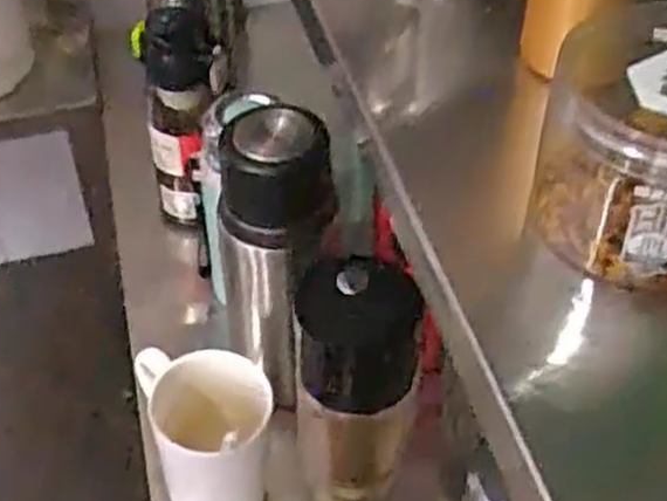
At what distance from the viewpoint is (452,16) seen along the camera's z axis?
49.6cm

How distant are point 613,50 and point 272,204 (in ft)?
0.882

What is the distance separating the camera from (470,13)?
48.8 centimetres

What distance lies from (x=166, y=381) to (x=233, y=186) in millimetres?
135

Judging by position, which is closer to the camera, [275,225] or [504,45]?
[504,45]

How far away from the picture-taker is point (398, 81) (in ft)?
1.809

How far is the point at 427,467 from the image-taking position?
60.6 cm

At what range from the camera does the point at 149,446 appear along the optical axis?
2.185 feet

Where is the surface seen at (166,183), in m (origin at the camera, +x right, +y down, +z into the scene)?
(-0.153, -0.062, 0.838)

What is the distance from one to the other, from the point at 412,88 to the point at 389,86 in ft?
0.052

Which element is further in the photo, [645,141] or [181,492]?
[181,492]

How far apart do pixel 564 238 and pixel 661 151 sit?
0.059m

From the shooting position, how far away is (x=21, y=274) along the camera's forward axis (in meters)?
1.390

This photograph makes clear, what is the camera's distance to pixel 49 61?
0.946m

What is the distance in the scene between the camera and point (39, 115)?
0.943 meters

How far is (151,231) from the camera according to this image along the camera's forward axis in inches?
42.69

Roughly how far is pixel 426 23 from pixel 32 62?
542mm

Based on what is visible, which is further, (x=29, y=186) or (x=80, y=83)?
(x=29, y=186)

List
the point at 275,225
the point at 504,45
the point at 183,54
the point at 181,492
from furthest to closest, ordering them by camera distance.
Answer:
the point at 183,54, the point at 181,492, the point at 275,225, the point at 504,45

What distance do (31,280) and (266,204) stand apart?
0.912m

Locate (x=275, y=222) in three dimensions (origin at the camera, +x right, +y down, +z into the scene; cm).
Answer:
(-3.7, -1.8, 59.0)

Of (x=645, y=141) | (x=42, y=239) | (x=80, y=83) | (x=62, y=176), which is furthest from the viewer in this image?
(x=42, y=239)

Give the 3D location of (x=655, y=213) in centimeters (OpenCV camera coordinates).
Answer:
(10.6, -1.2, 31.5)
